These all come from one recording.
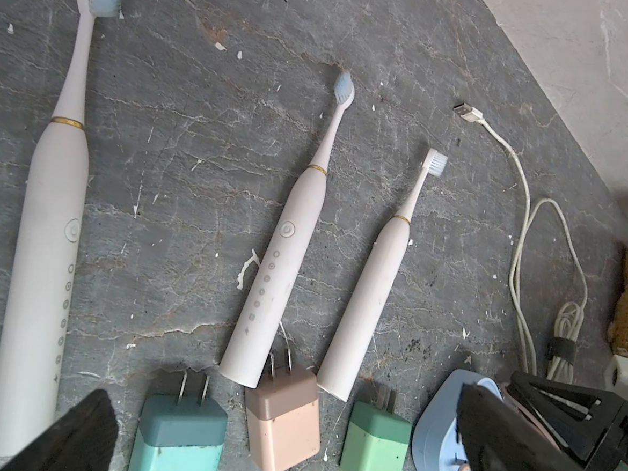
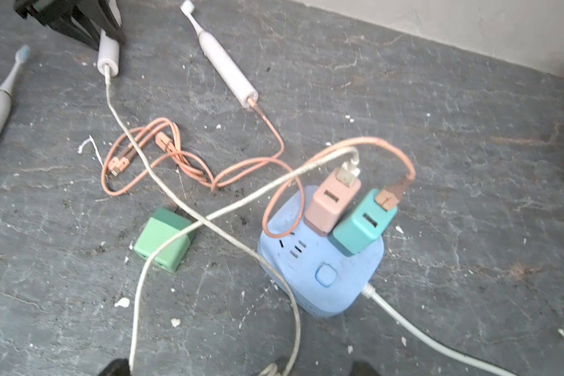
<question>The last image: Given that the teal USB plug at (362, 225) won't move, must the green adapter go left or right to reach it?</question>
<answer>right</answer>
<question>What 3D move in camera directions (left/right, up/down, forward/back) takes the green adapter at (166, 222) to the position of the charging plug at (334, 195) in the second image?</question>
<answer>right by 14.5 cm, then up by 2.2 cm, then back by 3.9 cm</answer>
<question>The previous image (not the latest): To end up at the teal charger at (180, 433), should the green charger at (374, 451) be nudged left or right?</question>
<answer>left</answer>
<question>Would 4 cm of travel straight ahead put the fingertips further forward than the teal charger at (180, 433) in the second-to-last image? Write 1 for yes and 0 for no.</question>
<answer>0</answer>
